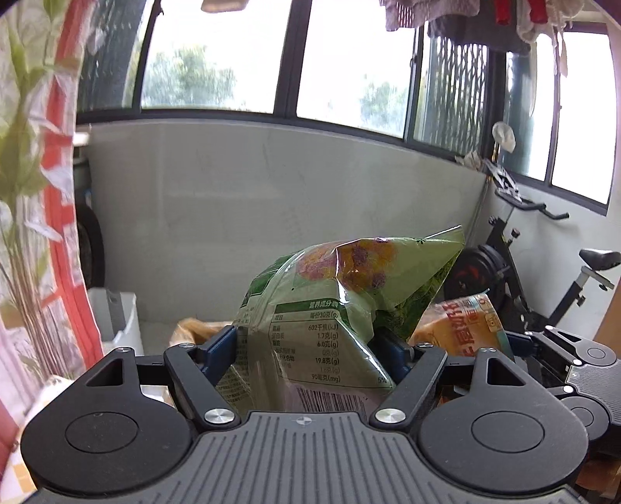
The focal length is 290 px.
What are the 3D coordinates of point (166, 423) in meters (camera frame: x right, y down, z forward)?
(-0.032, 0.037, 0.054)

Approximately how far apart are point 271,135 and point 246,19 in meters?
0.66

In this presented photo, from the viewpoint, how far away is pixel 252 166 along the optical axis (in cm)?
120.0

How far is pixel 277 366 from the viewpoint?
0.12 m

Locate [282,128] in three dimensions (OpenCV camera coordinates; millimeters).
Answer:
(-97, -594, 1179)

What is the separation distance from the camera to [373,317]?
135 millimetres

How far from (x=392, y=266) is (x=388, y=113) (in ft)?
5.21

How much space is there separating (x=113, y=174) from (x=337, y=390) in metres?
1.31

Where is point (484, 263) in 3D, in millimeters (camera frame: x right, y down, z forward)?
(980, 0, 1369)

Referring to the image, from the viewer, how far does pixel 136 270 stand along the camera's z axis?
47.26 inches

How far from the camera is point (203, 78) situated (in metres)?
1.10

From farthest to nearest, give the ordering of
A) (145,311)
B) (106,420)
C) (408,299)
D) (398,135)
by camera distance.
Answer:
(398,135) > (145,311) > (408,299) > (106,420)

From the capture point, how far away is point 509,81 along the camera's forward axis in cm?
140.0

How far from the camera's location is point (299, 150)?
1232 millimetres

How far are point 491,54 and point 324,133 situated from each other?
1594 mm

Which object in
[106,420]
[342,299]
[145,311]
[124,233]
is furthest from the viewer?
[145,311]

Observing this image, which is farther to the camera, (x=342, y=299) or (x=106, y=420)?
(x=342, y=299)

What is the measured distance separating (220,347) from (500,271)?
155.8 centimetres

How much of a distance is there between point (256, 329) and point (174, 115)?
51.99 inches

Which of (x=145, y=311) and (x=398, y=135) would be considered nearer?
(x=145, y=311)

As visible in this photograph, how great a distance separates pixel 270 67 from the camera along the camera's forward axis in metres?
1.17

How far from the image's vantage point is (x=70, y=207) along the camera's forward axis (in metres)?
0.47

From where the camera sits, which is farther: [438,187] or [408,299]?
[438,187]
